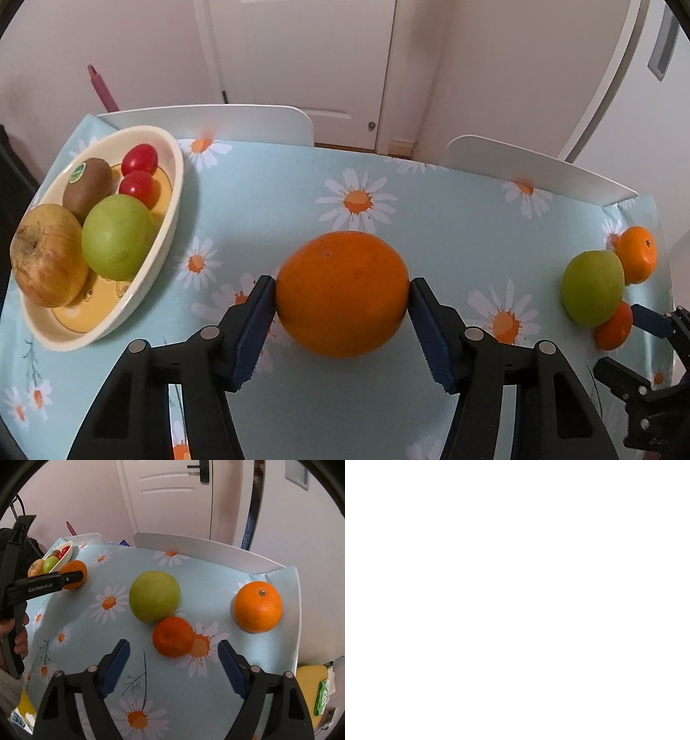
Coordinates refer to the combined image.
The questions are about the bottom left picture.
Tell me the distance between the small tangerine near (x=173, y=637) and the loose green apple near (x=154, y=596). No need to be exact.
About 4 cm, straight-line.
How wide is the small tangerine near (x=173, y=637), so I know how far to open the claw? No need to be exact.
4 cm
